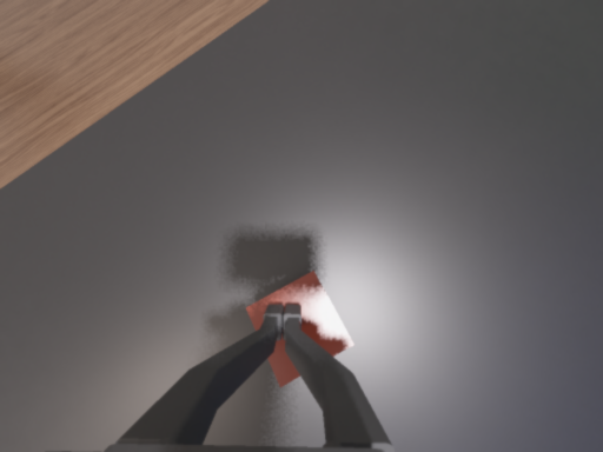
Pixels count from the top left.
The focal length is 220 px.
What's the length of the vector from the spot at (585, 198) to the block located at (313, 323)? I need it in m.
0.274 m
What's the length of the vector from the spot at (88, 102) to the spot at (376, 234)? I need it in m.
1.623 m
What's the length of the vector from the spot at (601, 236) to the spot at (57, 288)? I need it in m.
0.495 m
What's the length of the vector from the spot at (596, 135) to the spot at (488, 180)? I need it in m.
0.120 m
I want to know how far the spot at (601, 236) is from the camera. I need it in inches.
7.6 in
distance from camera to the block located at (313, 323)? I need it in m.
0.141 m
